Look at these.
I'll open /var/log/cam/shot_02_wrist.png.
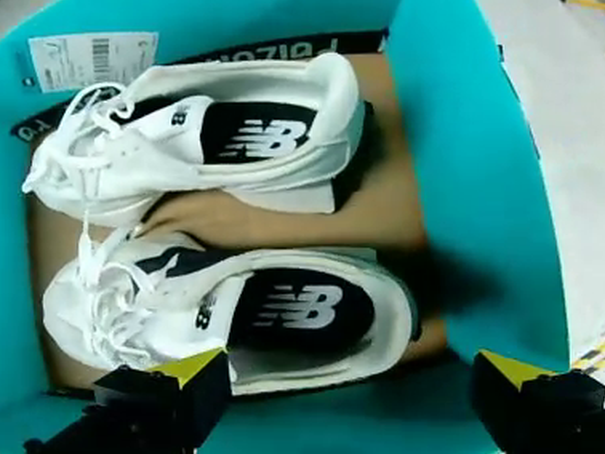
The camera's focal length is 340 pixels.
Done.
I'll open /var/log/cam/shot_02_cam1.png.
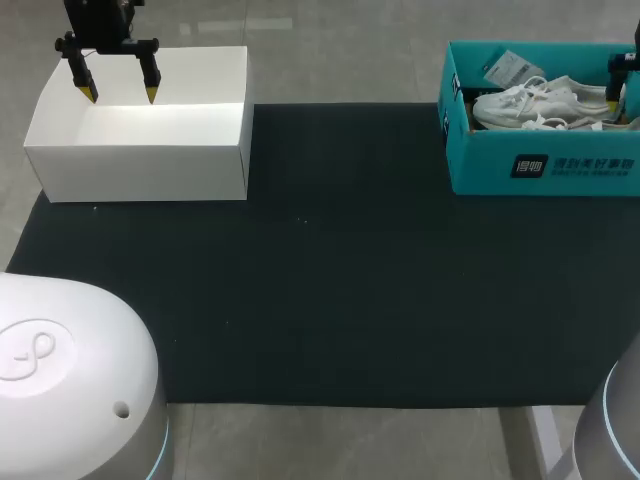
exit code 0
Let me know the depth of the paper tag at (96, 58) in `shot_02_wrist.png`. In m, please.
0.208 meters
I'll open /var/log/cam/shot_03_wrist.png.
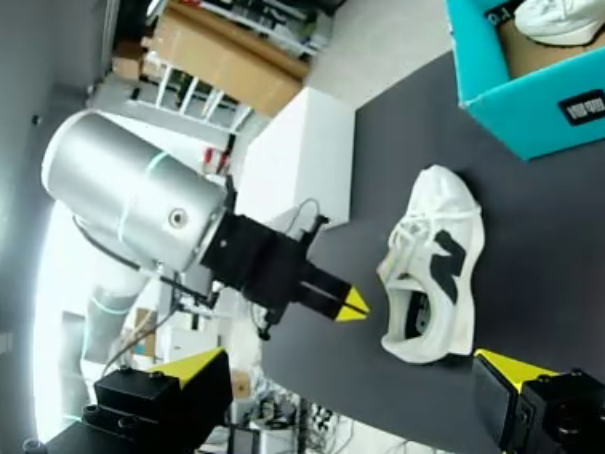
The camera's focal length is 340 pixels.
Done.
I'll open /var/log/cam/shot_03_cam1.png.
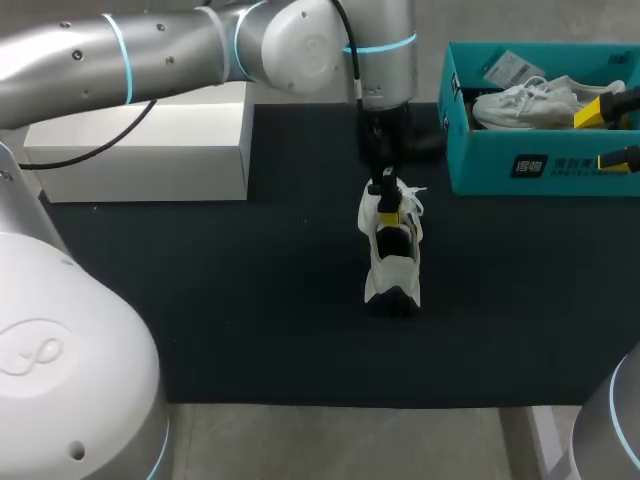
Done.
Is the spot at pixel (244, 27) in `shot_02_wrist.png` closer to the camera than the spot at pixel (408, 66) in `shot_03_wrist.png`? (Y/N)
Y
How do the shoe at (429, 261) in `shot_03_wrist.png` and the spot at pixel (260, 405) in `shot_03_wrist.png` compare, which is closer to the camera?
the shoe at (429, 261) in `shot_03_wrist.png`
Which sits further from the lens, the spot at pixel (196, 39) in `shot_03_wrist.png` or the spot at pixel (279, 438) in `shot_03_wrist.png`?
the spot at pixel (196, 39) in `shot_03_wrist.png`
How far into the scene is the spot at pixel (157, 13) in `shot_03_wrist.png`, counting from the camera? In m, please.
3.981 meters
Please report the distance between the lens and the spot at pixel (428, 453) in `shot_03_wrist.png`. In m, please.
1.138 meters
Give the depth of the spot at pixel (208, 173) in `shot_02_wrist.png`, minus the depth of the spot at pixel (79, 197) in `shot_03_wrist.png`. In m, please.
-0.085 meters
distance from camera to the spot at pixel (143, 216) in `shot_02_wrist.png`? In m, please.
0.266 meters
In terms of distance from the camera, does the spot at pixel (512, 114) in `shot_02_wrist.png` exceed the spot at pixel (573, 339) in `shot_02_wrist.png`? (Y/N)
N
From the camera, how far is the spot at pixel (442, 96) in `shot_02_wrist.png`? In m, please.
0.184 meters
